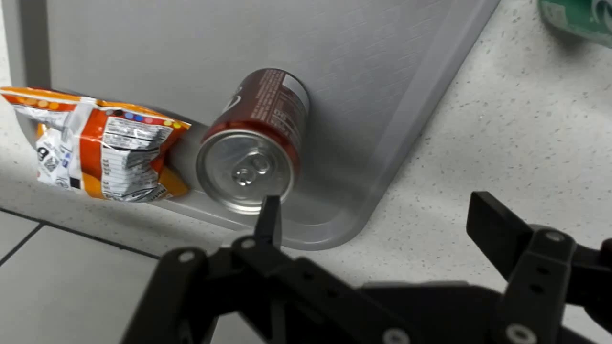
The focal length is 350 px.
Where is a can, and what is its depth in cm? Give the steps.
Location: (267, 114)
Opposite edges: (219, 115), (299, 167)
Apparent span = √((299 − 219)² + (167 − 115)²) = 95 px
True span ≈ 5.2 cm
Distance = focal length × true span / apparent span = 350 × 5.2 / 95 = 19.2 cm
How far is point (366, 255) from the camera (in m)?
0.361
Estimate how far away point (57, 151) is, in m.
0.261
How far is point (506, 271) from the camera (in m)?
0.130
